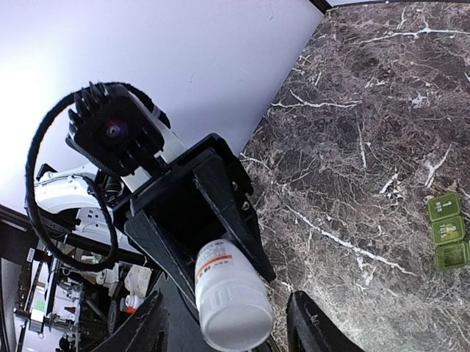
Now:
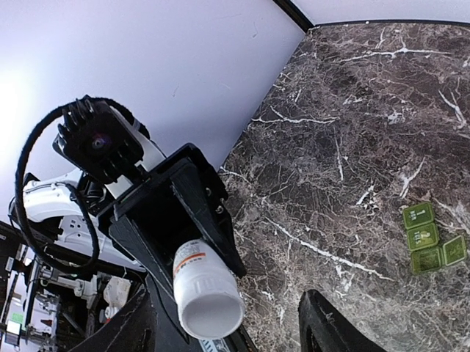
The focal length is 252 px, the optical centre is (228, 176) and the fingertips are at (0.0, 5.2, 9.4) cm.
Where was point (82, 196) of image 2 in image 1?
[100, 189]
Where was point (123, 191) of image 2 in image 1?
[141, 184]
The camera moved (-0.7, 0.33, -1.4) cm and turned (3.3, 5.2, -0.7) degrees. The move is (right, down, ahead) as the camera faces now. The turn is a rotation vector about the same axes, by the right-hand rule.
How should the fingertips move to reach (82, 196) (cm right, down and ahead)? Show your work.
Same point in image 1: (100, 189)
Lens distortion: too large to triangulate
Depth ≈ 27.3 cm
Right of the camera ≈ -17.8 cm
Down from the camera ≈ 2.4 cm
Offset = (right, down, depth) - fingertips = (-17.8, 2.4, 27.3) - (0.0, 5.2, 9.4) = (-17.8, -2.8, 17.9) cm
Between the fingers? no
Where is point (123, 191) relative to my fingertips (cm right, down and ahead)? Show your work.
Same point in image 1: (141, 184)
Lens distortion: small
Without the rotation = (141, 184) rotated by (-3.3, -5.2, 0.7) degrees = (114, 198)
Parallax in x = 114 - 123 = -9 px, too small to triangulate
Depth ≈ 18.7 cm
Right of the camera ≈ -8.2 cm
Down from the camera ≈ 1.1 cm
Offset = (right, down, depth) - fingertips = (-8.2, 1.1, 18.7) - (0.0, 5.2, 9.4) = (-8.2, -4.1, 9.3) cm
Between the fingers? no
